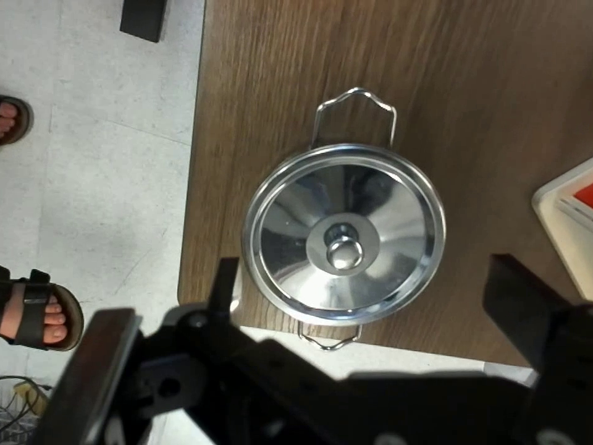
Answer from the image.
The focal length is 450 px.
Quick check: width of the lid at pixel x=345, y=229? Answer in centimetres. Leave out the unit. 9.4
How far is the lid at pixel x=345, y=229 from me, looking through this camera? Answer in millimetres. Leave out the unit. 211
